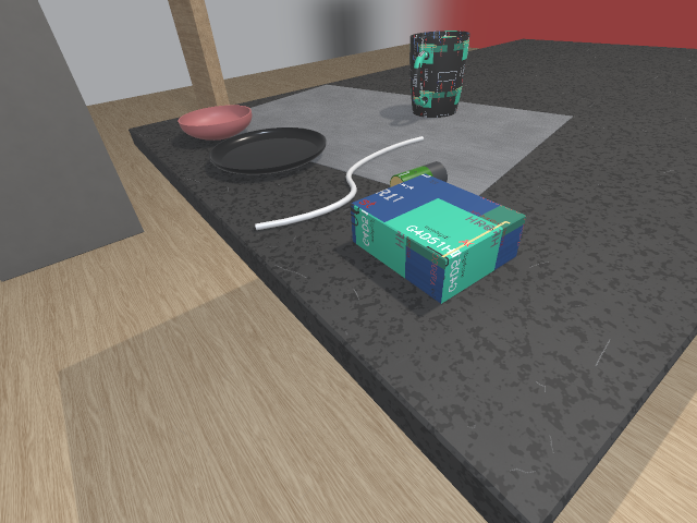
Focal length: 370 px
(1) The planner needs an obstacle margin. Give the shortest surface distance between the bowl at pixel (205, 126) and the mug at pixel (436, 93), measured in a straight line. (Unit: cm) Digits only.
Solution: 23.0
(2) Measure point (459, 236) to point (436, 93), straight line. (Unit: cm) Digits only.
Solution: 37.4
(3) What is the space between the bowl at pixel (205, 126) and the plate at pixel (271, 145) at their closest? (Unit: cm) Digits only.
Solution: 1.6
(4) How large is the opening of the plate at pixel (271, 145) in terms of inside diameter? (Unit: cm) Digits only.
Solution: 14.1
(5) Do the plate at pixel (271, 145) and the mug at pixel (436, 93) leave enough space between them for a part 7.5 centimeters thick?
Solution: Yes.
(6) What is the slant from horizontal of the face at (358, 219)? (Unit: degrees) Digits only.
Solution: 90
